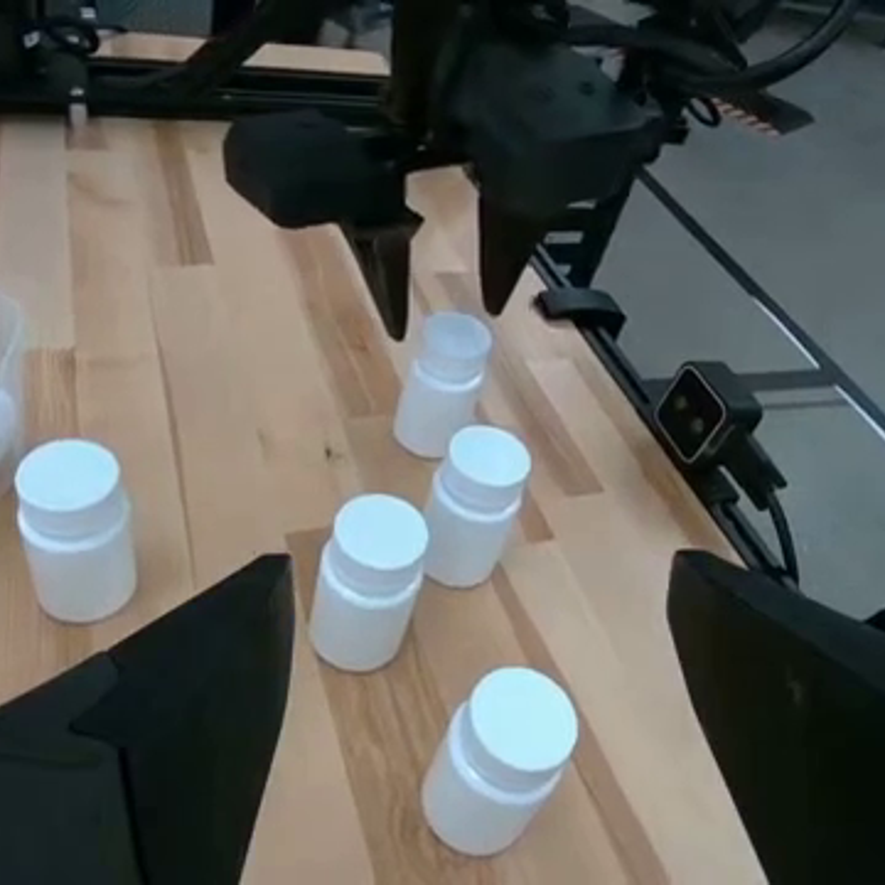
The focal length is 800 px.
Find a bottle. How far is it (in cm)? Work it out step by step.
Location: (502, 753)
Edges: (446, 738), (555, 788)
Size in pixels = √((555 - 446)² + (788 - 738)²) = 120 px
True size ≈ 3.8 cm
Distance from the camera = focal length × true size / size in pixels = 800 × 3.8 / 120 = 25.3 cm
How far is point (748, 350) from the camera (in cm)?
223.4
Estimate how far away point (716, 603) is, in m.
0.092
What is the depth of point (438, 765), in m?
0.273
